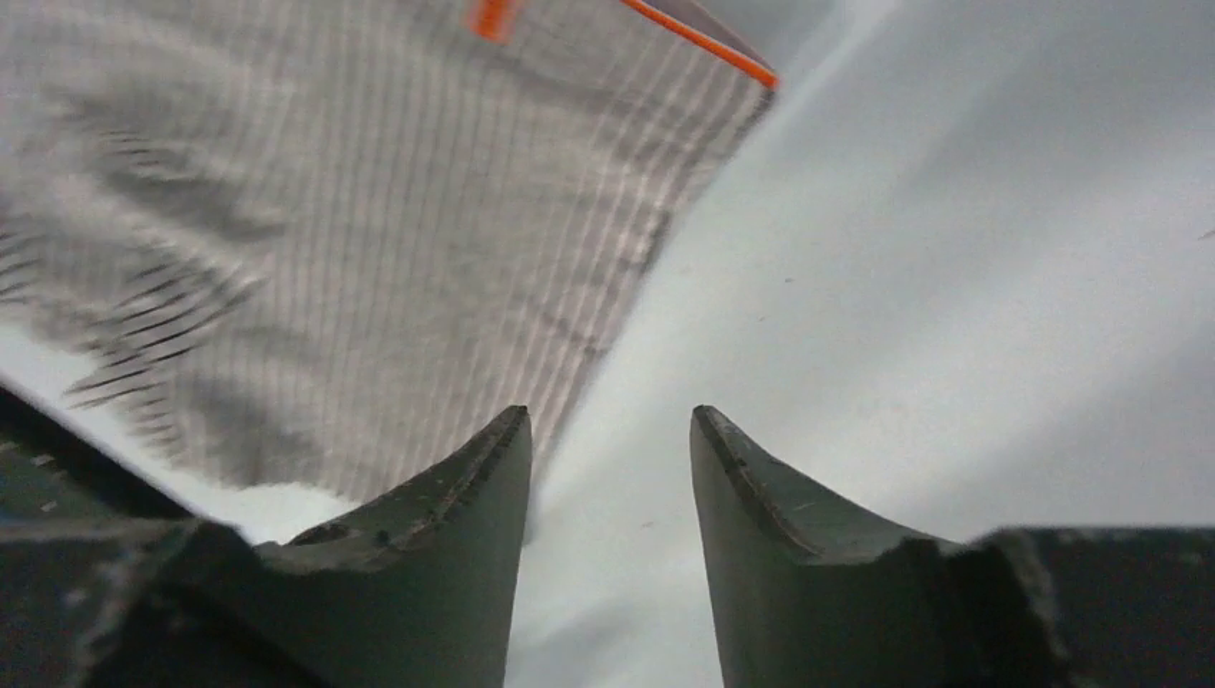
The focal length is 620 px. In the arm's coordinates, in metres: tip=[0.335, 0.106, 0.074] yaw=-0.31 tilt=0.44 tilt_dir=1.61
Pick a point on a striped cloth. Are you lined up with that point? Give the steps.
Striped cloth: pixel (343, 199)
Going straight down, the gripper lands at: (644, 304)
Error right in the image: about -0.106 m
Error up in the image: about 0.032 m
Image right, in the arm's axes = (cos(yaw), sin(yaw)) = (cos(-0.31), sin(-0.31)) = (0.952, -0.305)
Image up, in the arm's axes = (-sin(yaw), cos(yaw)) = (0.305, 0.952)
Move = error right * image right + error up * image up = -0.106 * (0.952, -0.305) + 0.032 * (0.305, 0.952) = (-0.091, 0.063) m
Target = tip + move = (0.335, 0.106) + (-0.091, 0.063) = (0.244, 0.169) m
Distance to move = sqrt((-0.091)^2 + 0.063^2) = 0.111 m
Lined up (within 0.02 m)? 0.111 >= 0.02, so no
